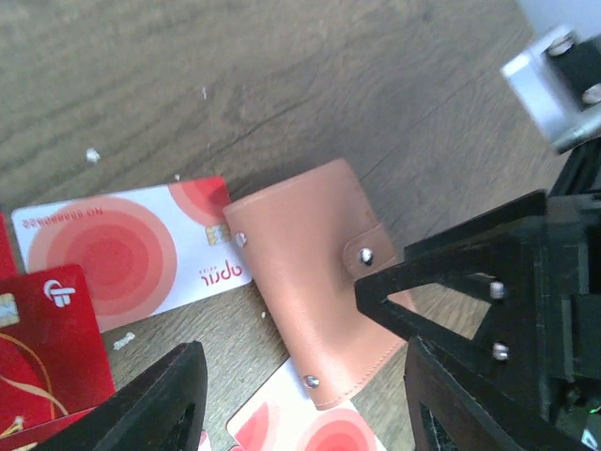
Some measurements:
- How far are the tips of the gripper jaws from the red card seen at (54, 371)?
(A) 67 millimeters (B) 29 millimeters (C) 44 millimeters (D) 102 millimeters
- (D) 102 millimeters
- What's the forward offset of the card holder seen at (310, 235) from the fingertips along the tool axis?
(A) 60 millimeters (B) 41 millimeters (C) 89 millimeters
- (C) 89 millimeters
